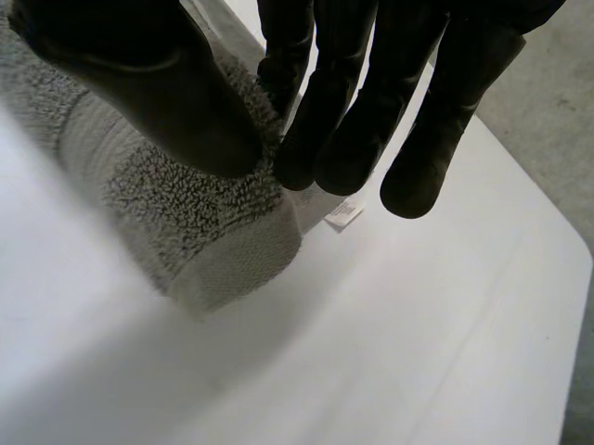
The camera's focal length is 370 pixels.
Prompt: Report the depth value at the white label @ <342, 213>. Answer in inches. A rough figure will do. Digits only.
Response: 14

Prompt: Give the depth of pixel <491, 114> relative to the camera. Answer in inches. A rough figure will do. Digits only.
Response: 25

Prompt: Nearer to camera: pixel <374, 198>, or pixel <580, 153>?
Response: pixel <374, 198>

Prompt: What's the depth to pixel <541, 115> in inches? A rough figure will do. Digits only.
Response: 24

